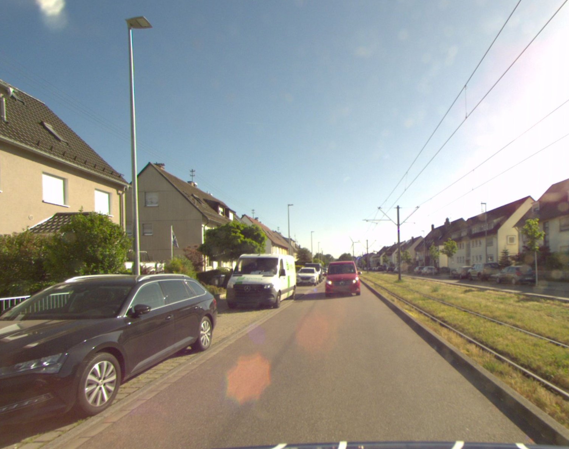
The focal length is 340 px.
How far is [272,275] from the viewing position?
1386 cm

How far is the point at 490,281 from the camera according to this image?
96.6 ft

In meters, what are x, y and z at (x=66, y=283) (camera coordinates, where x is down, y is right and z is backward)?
(1.49, -5.15, -9.29)

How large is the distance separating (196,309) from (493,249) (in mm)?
53376

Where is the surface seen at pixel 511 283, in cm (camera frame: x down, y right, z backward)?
(487, 1914, -2583)

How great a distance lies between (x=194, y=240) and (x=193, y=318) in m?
25.8

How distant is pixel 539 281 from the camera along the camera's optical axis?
21093 mm

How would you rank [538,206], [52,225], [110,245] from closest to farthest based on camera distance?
[110,245], [52,225], [538,206]

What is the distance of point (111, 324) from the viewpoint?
4.65 m

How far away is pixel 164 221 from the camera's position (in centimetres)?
3222

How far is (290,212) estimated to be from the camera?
39.6m

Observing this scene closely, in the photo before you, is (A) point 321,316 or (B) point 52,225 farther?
(B) point 52,225

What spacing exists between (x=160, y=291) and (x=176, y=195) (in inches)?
1081

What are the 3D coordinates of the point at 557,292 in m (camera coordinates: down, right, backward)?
(3.96, 16.32, -17.76)

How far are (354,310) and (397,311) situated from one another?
2.15 metres

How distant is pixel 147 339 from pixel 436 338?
594cm

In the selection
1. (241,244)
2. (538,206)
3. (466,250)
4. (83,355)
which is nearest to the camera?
(83,355)

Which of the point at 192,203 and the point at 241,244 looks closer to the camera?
the point at 241,244

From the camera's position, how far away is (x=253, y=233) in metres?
23.7

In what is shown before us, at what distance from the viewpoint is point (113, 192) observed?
20.2 meters

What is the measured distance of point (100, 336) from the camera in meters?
4.31

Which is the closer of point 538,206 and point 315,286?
point 315,286

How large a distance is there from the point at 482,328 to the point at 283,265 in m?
8.81
